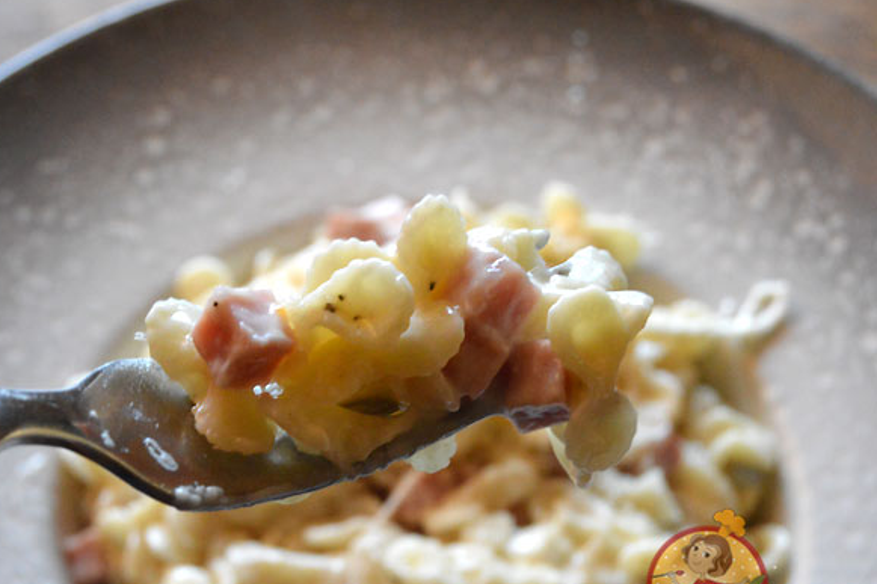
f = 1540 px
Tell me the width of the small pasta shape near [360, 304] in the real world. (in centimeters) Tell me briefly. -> Best guess: 1.0 centimeters.
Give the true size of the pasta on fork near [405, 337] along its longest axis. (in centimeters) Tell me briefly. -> Somewhere around 6.4 centimeters.
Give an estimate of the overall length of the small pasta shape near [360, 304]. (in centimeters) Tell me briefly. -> 1.6 centimeters.
